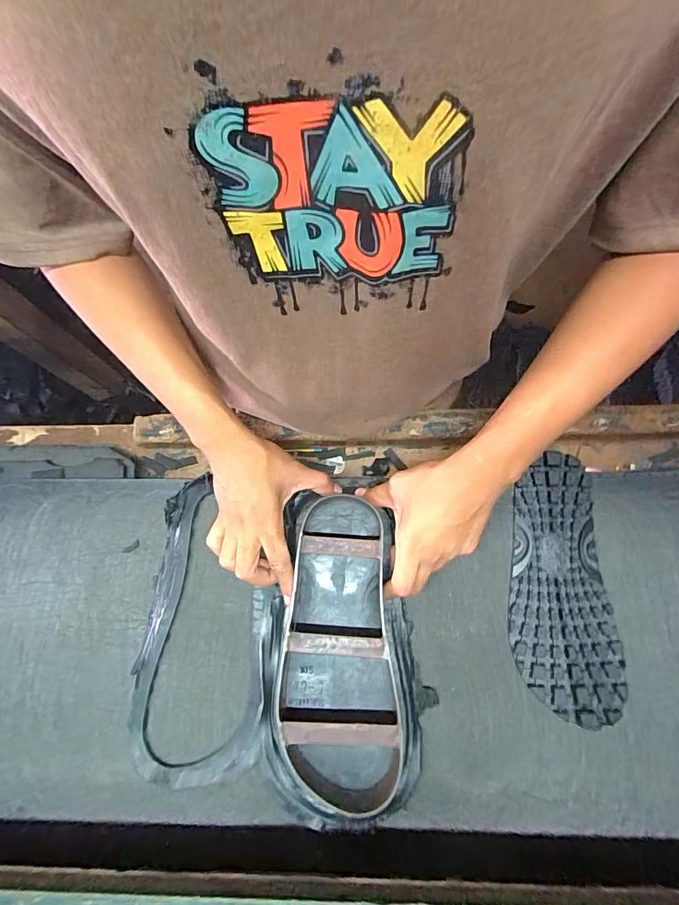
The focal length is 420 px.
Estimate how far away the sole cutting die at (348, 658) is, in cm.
39.2
